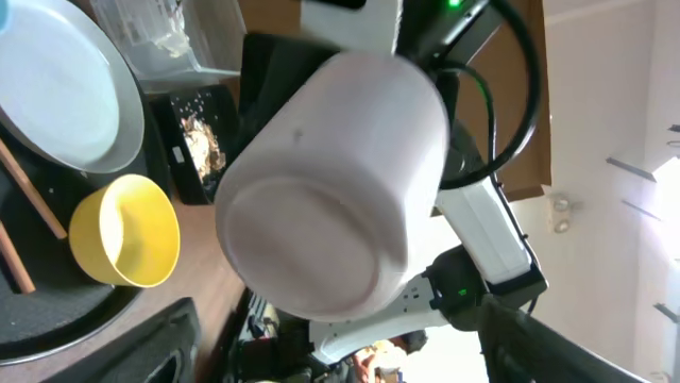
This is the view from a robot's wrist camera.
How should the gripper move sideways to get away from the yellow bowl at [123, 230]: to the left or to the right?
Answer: right
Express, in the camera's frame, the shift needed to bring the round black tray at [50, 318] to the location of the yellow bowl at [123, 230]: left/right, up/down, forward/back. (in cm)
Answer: right by 0.0 cm, up by 6.5 cm, forward by 9.9 cm
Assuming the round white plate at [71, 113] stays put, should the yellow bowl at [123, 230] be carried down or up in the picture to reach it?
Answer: up
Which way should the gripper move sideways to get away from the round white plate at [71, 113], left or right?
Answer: right
